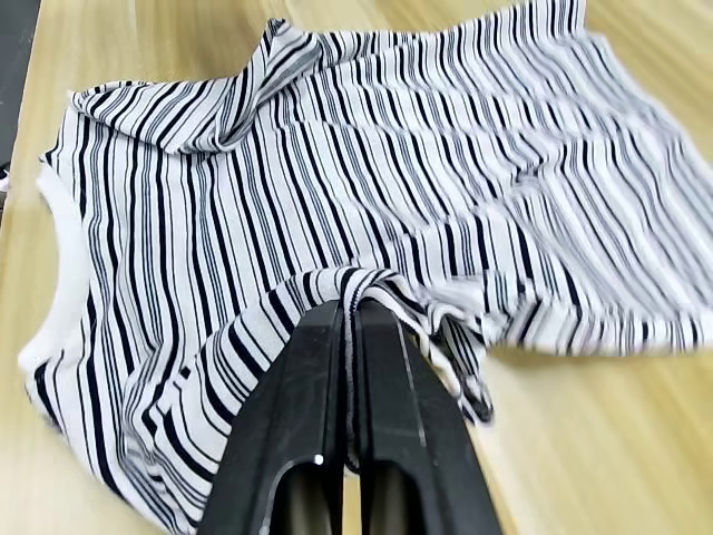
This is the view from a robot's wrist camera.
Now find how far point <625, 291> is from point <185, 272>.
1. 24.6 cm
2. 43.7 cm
1
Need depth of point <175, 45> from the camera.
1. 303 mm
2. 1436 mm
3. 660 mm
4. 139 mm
1
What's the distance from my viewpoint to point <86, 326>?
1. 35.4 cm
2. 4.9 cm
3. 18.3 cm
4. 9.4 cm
3
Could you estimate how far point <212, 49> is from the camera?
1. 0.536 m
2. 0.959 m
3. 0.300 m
3
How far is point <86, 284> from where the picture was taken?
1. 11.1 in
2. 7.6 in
2
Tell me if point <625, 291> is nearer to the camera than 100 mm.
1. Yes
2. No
2
